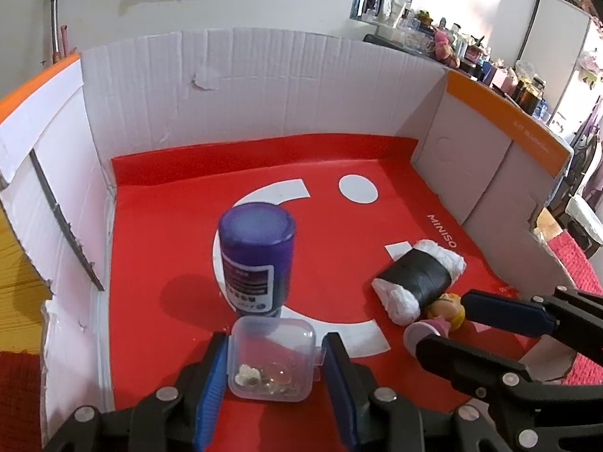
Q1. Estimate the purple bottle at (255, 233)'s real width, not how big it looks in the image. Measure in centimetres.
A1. 2.4

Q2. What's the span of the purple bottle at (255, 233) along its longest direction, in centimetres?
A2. 4.2

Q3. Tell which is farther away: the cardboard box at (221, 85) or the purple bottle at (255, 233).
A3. cardboard box

